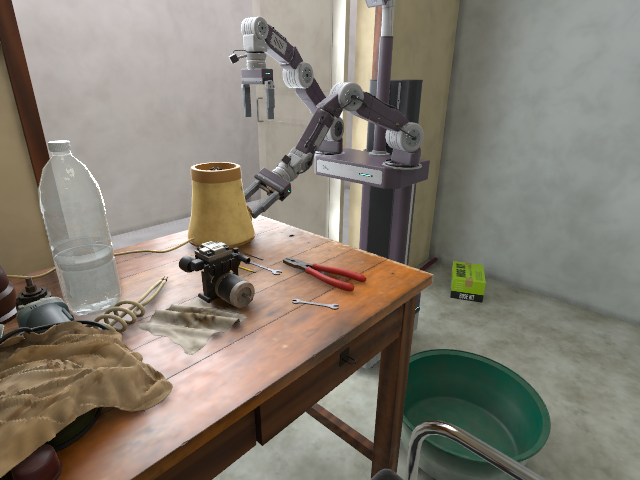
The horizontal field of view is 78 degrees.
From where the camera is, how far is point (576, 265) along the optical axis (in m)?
2.241

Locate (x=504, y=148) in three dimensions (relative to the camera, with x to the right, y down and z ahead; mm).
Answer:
(1086, -539, 2335)

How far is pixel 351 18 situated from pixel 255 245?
12.449ft

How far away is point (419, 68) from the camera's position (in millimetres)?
2159

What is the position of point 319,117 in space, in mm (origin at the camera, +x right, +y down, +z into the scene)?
(-2, -393, 1273)

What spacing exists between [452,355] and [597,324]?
110.0 cm

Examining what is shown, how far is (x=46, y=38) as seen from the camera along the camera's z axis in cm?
258.9

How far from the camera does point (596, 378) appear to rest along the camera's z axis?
68.01 inches

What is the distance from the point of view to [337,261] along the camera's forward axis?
101.9cm

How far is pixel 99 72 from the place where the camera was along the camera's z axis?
286.2 centimetres

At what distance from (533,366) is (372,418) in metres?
0.826

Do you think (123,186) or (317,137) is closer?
(317,137)

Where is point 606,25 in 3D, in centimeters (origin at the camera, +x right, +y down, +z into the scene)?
(135.9, -101.7, 188.0)

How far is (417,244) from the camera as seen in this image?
2.698m

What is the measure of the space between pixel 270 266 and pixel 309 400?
369 millimetres

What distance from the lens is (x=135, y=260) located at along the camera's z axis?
101.2 cm

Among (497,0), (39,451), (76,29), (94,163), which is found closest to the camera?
(39,451)

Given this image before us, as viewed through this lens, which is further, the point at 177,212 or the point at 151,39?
the point at 177,212

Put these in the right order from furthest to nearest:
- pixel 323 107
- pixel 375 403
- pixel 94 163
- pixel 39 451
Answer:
pixel 94 163
pixel 375 403
pixel 323 107
pixel 39 451

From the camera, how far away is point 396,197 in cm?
175.0

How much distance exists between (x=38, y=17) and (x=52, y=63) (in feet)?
0.882

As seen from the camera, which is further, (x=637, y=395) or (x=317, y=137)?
(x=637, y=395)

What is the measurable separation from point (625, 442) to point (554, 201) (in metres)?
1.263
